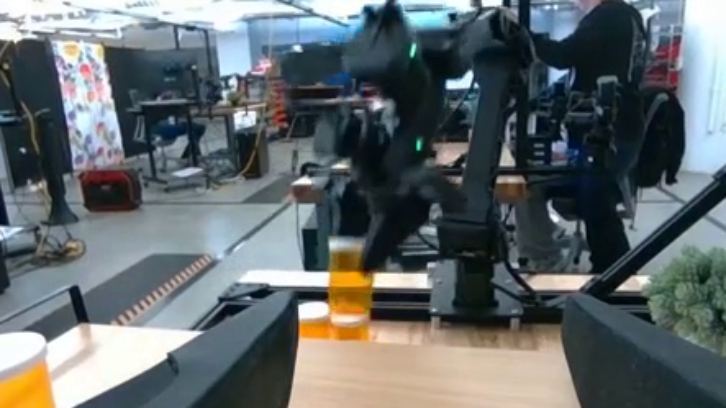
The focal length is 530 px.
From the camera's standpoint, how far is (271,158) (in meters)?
5.543

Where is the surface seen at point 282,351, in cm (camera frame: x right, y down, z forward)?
(-1.4, 2.6, 9.2)

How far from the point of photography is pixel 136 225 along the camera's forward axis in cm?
434.8

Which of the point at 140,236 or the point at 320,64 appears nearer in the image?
the point at 140,236

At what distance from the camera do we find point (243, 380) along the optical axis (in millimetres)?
76

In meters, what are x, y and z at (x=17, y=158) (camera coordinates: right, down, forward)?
(-2.507, -0.328, 3.992)

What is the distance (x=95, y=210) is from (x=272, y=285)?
4452 mm

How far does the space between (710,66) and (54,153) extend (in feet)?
16.744

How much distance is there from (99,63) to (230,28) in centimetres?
122.3

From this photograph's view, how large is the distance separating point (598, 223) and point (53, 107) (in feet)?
13.304

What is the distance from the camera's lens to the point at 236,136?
5391 millimetres

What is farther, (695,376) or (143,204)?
(143,204)

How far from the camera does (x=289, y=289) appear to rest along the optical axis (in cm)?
83.9

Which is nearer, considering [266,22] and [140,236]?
[140,236]

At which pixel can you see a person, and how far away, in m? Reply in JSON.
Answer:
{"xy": [598, 41], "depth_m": 1.917}

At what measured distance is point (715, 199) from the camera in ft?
2.117

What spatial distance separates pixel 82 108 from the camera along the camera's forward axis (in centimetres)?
472.8

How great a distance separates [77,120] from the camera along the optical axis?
467.4 centimetres
